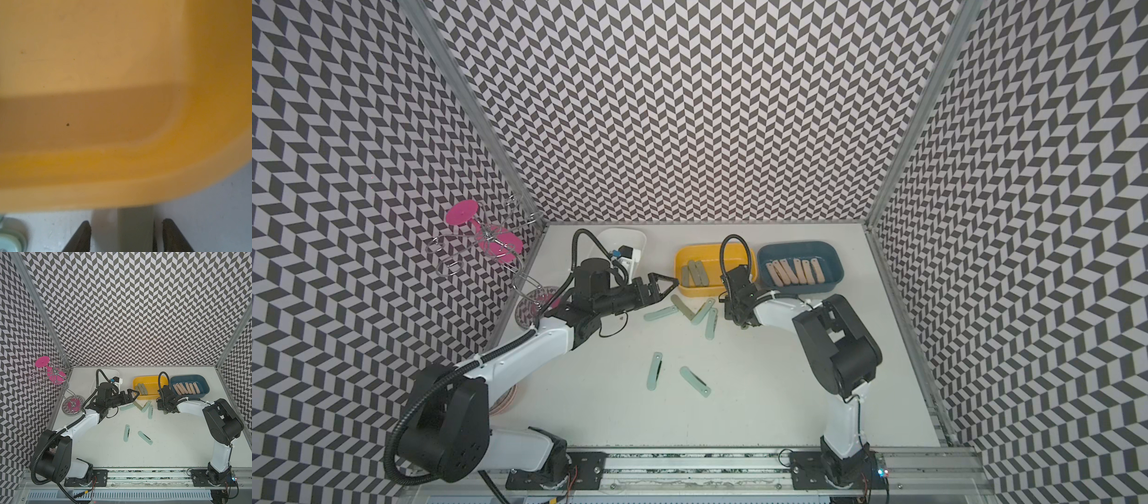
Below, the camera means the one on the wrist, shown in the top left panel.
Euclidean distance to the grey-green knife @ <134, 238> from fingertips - 1.1 cm.
